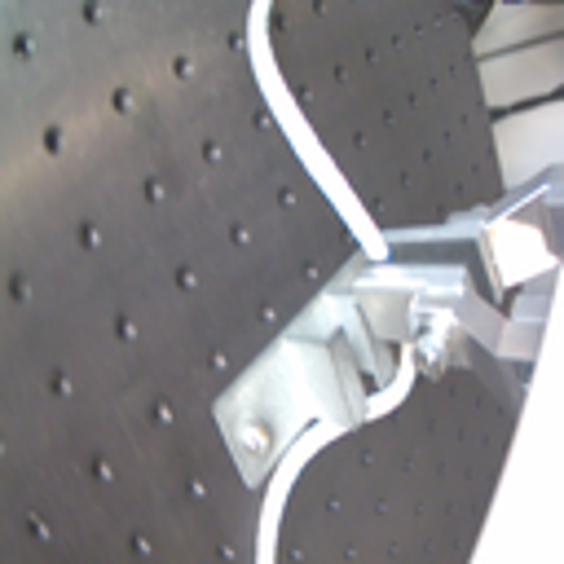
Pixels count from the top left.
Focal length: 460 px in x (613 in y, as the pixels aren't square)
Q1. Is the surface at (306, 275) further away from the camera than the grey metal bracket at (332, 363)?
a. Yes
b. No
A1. a

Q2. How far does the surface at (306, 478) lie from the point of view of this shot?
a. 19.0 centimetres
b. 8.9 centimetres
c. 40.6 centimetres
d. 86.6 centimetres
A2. a

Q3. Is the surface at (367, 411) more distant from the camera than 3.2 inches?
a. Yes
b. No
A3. a

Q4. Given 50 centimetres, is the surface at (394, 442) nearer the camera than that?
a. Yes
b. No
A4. a

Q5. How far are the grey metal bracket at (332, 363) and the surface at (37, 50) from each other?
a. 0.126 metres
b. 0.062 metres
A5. a

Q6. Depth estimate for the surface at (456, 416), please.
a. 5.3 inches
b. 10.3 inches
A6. b

